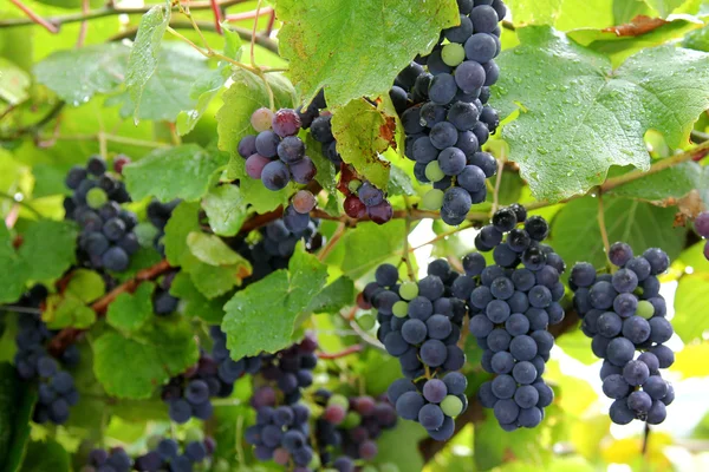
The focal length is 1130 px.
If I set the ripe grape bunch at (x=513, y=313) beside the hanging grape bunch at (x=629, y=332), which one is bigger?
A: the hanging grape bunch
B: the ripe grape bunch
B
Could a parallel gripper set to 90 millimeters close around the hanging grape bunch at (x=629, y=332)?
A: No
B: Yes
B
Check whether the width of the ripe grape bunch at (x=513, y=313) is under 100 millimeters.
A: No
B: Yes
B
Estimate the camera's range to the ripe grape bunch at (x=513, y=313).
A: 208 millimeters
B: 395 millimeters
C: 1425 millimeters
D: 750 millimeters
D
